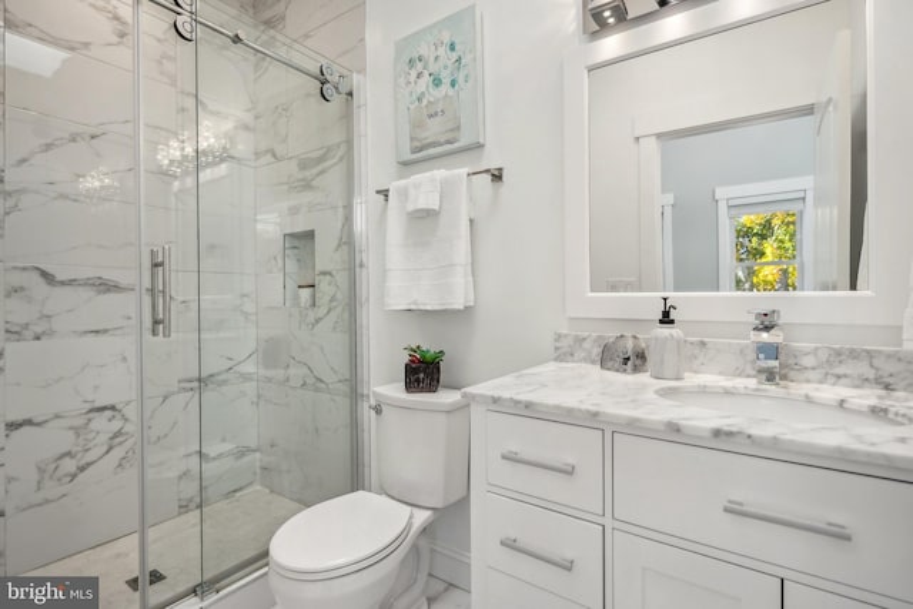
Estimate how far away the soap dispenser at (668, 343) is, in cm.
115.2
